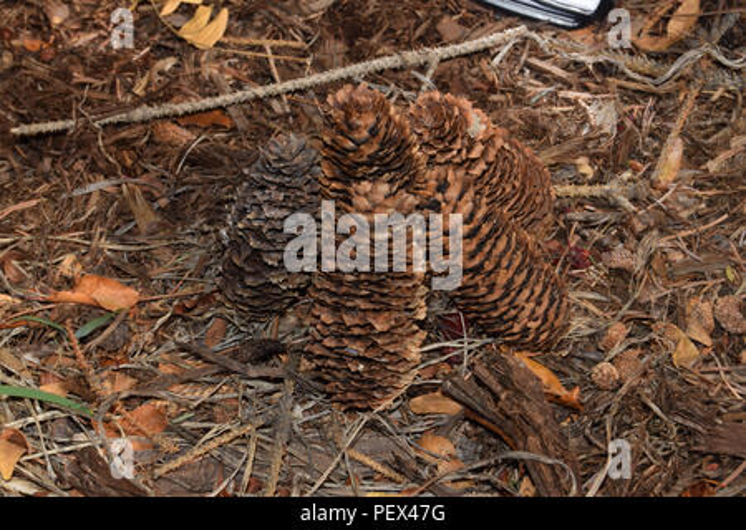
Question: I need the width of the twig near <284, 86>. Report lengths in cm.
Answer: roughly 0.5 cm

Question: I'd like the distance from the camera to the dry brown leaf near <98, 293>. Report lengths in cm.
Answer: Around 51.0 cm.

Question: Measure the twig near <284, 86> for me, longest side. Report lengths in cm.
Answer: Approximately 25.9 cm.

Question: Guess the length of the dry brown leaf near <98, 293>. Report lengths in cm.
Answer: It comes to about 3.9 cm.

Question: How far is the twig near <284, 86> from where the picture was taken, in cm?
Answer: 56.2 cm from the camera.

